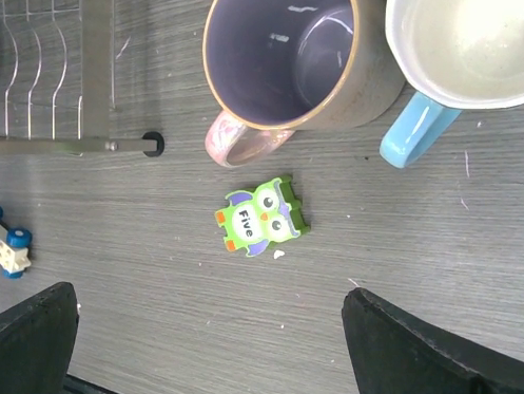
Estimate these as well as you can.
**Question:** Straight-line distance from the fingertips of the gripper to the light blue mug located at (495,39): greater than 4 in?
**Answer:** yes

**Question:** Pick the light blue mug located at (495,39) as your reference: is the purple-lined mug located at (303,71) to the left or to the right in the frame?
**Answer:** left

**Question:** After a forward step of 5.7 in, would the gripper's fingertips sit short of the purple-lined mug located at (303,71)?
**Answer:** yes

